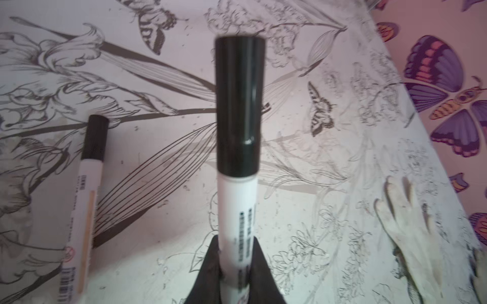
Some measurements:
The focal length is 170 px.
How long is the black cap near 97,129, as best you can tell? about 0.033 metres
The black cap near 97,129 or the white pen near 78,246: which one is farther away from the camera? the black cap
